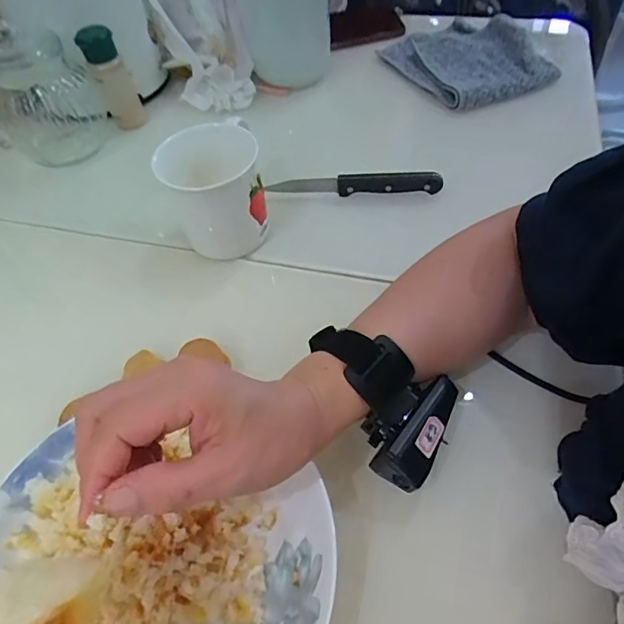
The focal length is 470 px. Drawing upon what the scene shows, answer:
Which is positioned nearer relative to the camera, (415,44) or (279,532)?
(279,532)

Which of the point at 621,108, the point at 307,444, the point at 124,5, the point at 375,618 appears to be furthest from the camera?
the point at 621,108

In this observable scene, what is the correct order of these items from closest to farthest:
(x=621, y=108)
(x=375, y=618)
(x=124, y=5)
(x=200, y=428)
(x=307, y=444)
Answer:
(x=200, y=428), (x=307, y=444), (x=375, y=618), (x=124, y=5), (x=621, y=108)

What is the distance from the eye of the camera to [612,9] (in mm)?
781

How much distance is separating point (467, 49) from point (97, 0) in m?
0.439

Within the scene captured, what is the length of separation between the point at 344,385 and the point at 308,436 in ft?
0.121

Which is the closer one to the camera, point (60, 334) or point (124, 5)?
point (60, 334)

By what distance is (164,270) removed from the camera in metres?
0.453

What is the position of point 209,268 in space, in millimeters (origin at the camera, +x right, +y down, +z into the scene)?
(-95, -40, 440)

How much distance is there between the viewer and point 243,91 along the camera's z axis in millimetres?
569

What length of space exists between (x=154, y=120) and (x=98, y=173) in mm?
101

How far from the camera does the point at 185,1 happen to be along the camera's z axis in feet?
1.883

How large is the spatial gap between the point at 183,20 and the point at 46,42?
6.97 inches

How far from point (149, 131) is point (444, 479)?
1.808 ft

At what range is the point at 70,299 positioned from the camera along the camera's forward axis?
468mm

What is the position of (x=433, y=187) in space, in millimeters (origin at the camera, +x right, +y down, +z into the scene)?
(115, -117, 437)

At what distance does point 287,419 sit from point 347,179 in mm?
284

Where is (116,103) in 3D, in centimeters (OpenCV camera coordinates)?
(-22.5, -24.0, 54.8)

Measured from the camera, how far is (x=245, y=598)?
0.257 meters

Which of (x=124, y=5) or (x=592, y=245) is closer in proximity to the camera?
(x=592, y=245)

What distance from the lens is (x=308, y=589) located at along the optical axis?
0.806ft

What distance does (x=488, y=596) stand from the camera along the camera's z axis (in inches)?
10.34

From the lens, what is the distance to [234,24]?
0.577 m
